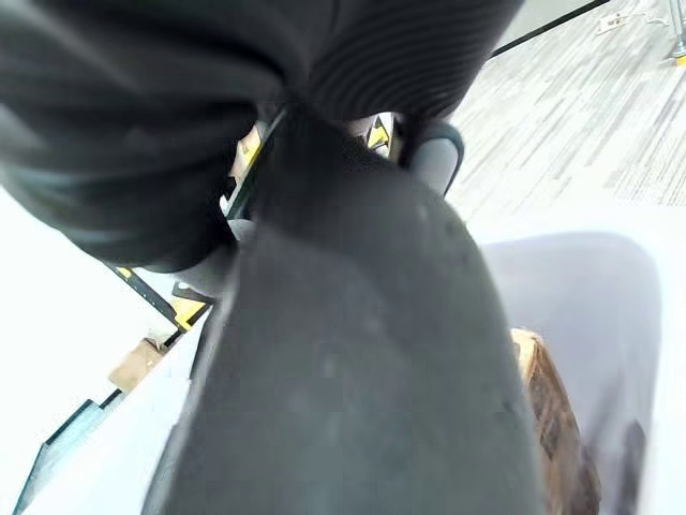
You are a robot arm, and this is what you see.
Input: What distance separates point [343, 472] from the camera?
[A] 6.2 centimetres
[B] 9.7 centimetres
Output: [A]
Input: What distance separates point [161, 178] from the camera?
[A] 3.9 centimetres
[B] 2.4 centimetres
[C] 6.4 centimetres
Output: [C]
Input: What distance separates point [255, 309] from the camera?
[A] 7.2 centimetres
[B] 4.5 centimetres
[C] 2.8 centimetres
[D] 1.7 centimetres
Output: [A]
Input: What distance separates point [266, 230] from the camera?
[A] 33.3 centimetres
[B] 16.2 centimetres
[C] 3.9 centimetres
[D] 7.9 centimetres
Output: [D]
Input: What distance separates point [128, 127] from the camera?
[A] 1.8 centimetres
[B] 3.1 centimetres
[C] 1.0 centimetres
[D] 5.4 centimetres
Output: [D]
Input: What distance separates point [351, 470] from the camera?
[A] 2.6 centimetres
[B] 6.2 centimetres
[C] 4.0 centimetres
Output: [B]
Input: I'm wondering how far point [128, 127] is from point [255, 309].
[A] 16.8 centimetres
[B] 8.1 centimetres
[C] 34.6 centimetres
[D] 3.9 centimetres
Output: [D]
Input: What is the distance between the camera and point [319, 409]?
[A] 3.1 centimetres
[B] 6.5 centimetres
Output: [B]
